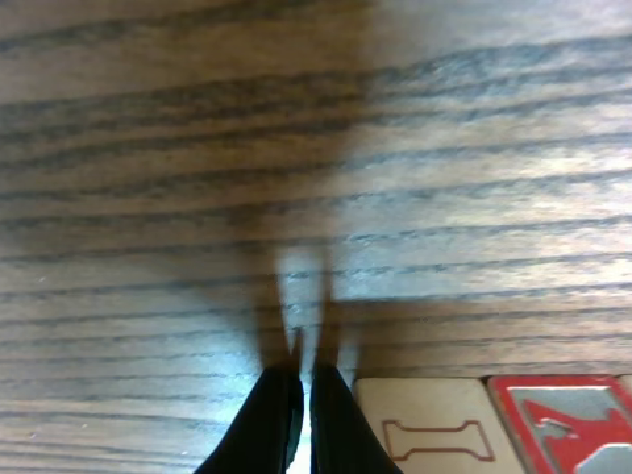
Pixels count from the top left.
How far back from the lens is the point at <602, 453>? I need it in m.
0.085 m.
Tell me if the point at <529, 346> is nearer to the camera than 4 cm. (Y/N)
N.
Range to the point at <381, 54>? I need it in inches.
2.4 in.
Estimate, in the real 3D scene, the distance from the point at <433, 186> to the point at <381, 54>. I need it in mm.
23 mm.
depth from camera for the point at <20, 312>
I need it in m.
0.082 m.
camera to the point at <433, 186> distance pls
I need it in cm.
7.3 cm.
